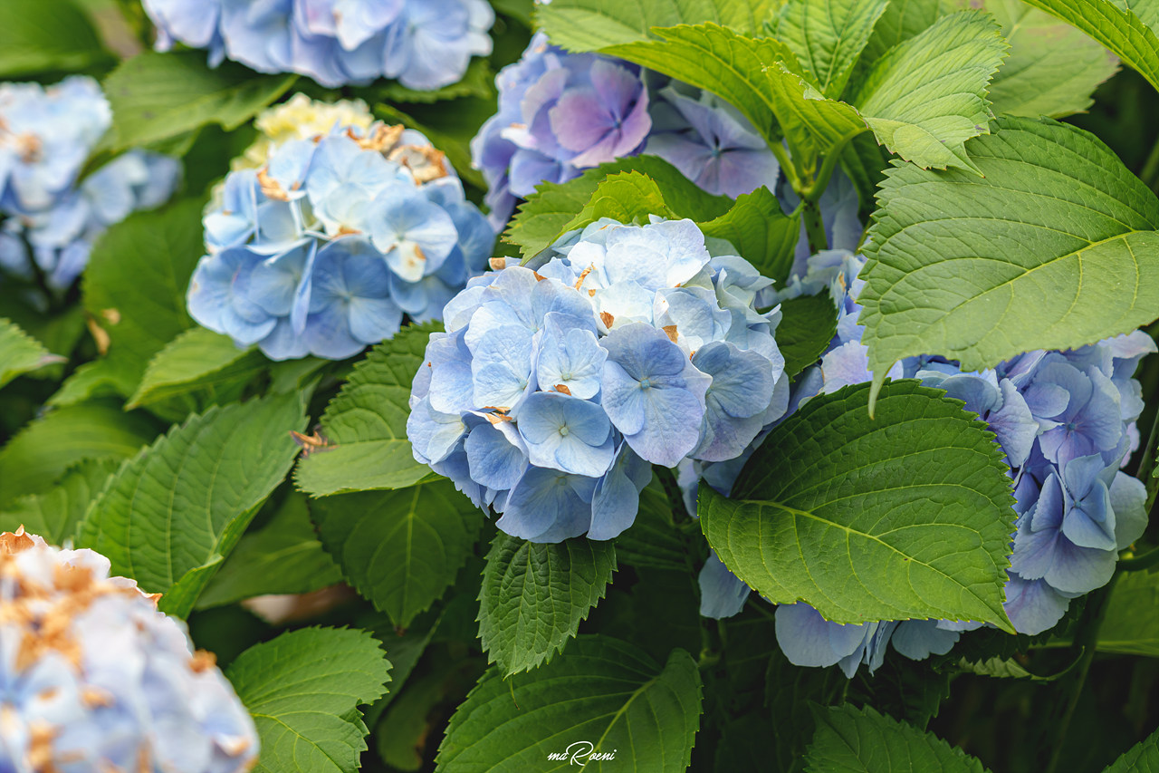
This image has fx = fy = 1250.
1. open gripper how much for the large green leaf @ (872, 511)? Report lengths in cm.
8.8 centimetres
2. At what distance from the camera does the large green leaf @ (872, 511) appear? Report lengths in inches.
18.8 inches
